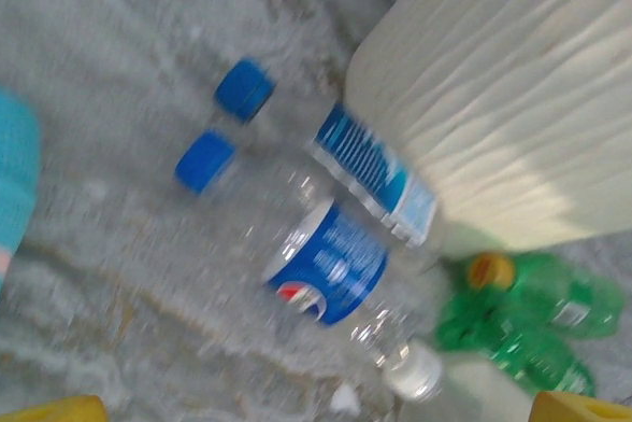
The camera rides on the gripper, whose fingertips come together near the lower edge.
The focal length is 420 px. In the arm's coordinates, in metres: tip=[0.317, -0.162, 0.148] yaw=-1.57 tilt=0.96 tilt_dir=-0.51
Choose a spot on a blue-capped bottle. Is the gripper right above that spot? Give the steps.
Blue-capped bottle: pixel (319, 126)
Spot straight below the gripper: (156, 416)
Offset right in the image ≈ 0.051 m
Offset up in the image ≈ 0.143 m
Image right, in the arm's axes = (cos(yaw), sin(yaw)) = (cos(-1.57), sin(-1.57)) = (0.001, -1.000)
Image up, in the arm's axes = (-sin(yaw), cos(yaw)) = (1.000, 0.001)
Move = offset right · image right + offset up · image up = 0.051 · (0.001, -1.000) + 0.143 · (1.000, 0.001) = (0.143, -0.051) m
Goal = tip + move = (0.317, -0.162) + (0.143, -0.051) = (0.460, -0.213) m
Length of the move = √(0.143² + (-0.051)²) = 0.152 m
Lined up (within 0.02 m)? 0.152 ≥ 0.02, so no
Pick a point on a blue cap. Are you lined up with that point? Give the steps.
Blue cap: pixel (247, 86)
Spot straight below the gripper: (156, 416)
Offset right in the image ≈ 0.015 m
Offset up in the image ≈ 0.162 m
Image right, in the arm's axes = (cos(yaw), sin(yaw)) = (cos(-1.57), sin(-1.57)) = (0.001, -1.000)
Image up, in the arm's axes = (-sin(yaw), cos(yaw)) = (1.000, 0.001)
Move = offset right · image right + offset up · image up = 0.015 · (0.001, -1.000) + 0.162 · (1.000, 0.001) = (0.162, -0.015) m
Goal = tip + move = (0.317, -0.162) + (0.162, -0.015) = (0.479, -0.177) m
Length of the move = √(0.162² + (-0.015)²) = 0.163 m
Lined up (within 0.02 m)? 0.163 ≥ 0.02, so no
